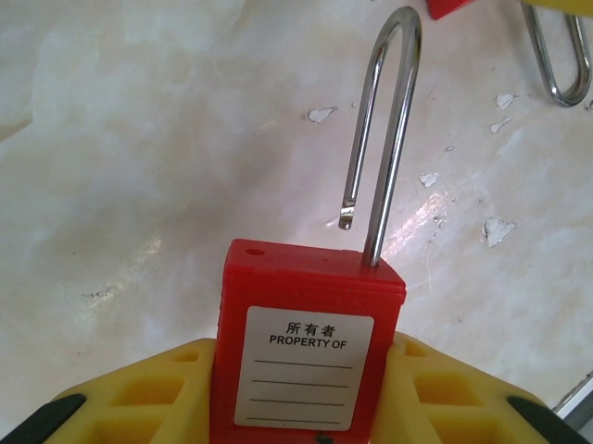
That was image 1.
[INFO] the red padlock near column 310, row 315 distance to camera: 0.075 m
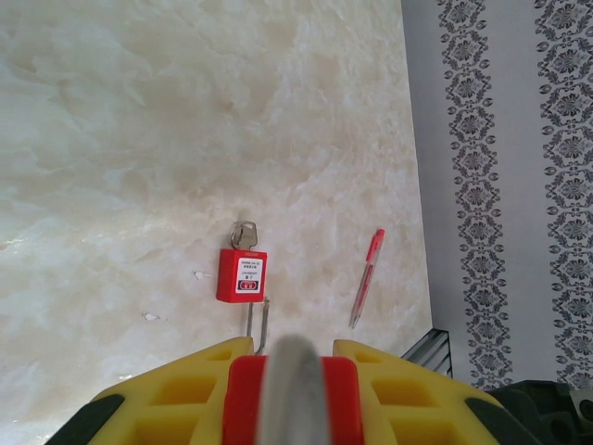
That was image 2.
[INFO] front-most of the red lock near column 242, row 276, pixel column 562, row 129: the red lock near column 242, row 276
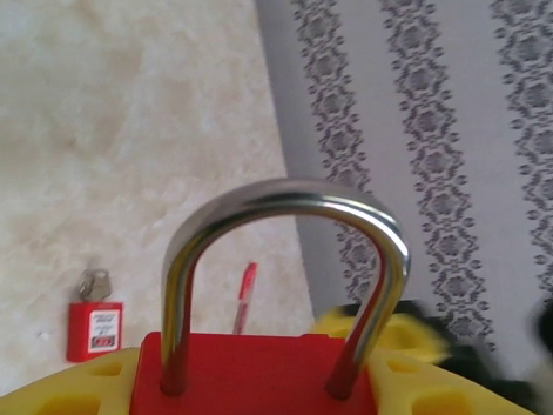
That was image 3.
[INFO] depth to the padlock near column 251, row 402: 0.071 m
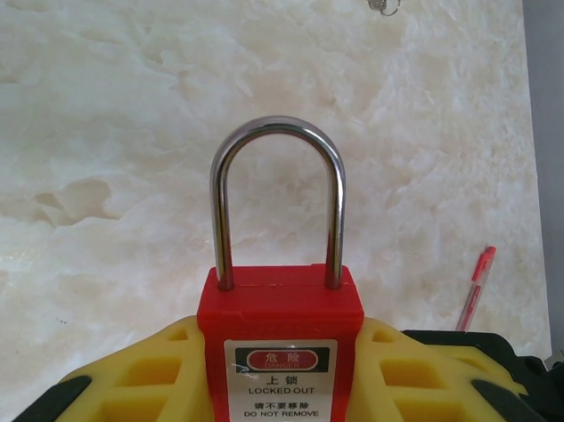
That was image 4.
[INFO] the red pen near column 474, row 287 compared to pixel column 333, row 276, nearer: pixel column 333, row 276
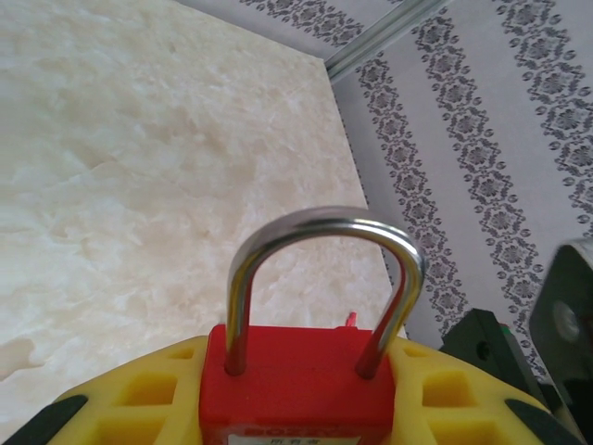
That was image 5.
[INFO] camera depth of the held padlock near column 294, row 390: 0.071 m
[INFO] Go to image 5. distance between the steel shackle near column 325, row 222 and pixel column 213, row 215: 0.418 m
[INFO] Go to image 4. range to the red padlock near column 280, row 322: 0.079 m
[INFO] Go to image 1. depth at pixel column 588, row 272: 0.177 m
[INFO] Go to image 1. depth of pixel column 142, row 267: 0.142 m
